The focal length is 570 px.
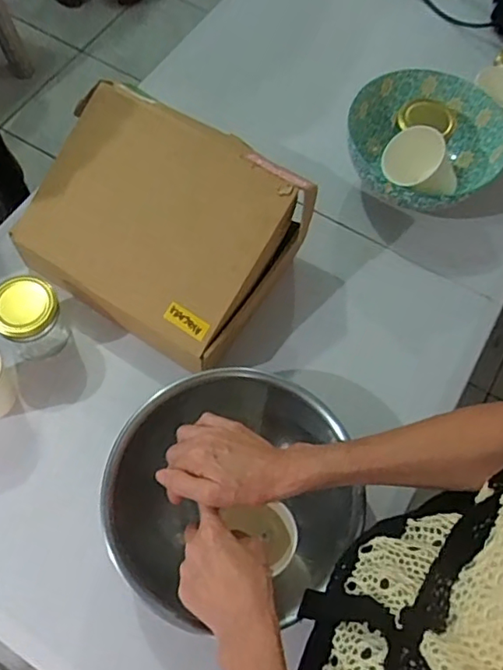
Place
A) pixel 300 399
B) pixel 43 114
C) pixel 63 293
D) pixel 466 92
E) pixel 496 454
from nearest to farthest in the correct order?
pixel 496 454
pixel 300 399
pixel 63 293
pixel 466 92
pixel 43 114

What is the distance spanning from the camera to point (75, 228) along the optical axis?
1.994ft

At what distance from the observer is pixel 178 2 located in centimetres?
191.4

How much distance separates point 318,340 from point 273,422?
0.467ft

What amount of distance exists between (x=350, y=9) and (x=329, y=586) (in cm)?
103.0

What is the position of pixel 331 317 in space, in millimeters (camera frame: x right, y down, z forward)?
(95, -21, 688)

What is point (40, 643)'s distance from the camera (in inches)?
21.11

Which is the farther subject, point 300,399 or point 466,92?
point 466,92

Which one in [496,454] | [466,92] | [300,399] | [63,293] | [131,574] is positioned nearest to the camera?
[496,454]

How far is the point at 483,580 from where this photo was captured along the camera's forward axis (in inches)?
12.10

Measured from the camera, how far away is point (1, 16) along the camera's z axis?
1.522m

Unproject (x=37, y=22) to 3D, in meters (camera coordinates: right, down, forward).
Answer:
(-0.703, -1.024, 1.848)

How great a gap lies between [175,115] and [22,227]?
0.208 meters

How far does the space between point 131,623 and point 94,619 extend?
36 mm

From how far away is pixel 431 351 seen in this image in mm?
676

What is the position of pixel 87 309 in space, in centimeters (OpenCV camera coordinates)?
(-19.7, -3.1, 67.8)

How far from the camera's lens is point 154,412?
1.788 feet

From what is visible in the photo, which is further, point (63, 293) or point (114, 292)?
point (63, 293)

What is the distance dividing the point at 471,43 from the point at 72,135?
0.708 m

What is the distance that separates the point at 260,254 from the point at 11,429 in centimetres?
32.9

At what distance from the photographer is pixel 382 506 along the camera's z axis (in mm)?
573

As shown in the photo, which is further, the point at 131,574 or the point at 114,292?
the point at 114,292

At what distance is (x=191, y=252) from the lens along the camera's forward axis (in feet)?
1.992
